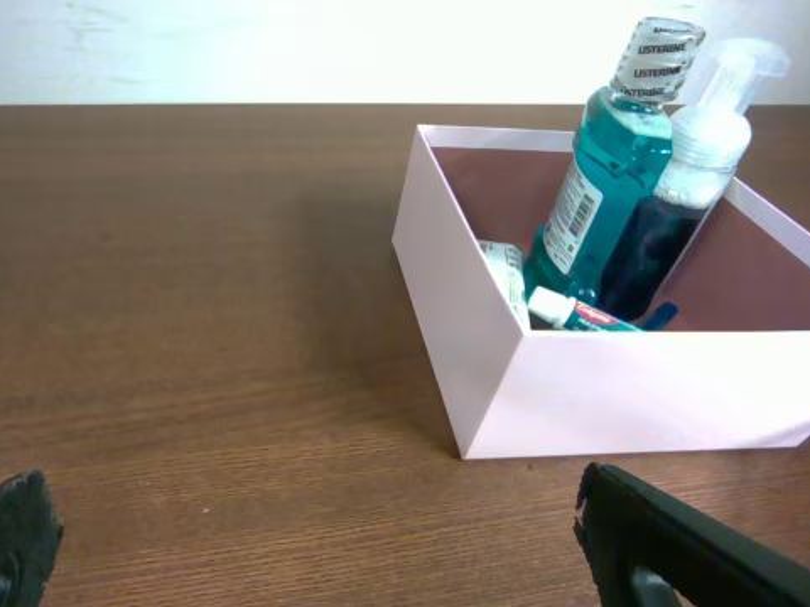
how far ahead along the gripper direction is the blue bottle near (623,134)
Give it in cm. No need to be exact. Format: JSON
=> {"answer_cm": 22}
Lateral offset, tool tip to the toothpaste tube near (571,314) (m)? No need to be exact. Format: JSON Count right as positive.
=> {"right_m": 0.14}
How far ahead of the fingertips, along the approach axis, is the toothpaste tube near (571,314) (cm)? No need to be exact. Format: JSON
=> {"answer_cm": 21}
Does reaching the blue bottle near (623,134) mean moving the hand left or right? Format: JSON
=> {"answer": "right"}
